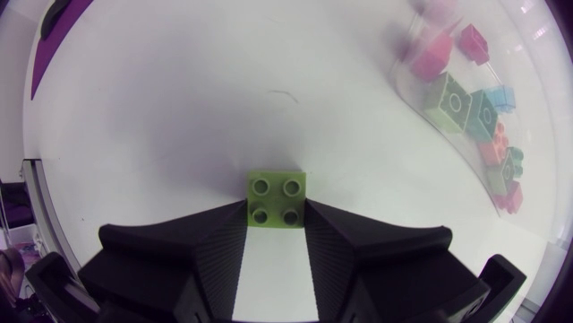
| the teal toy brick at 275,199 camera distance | 10.5 centimetres |
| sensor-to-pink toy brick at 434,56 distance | 10.4 centimetres |
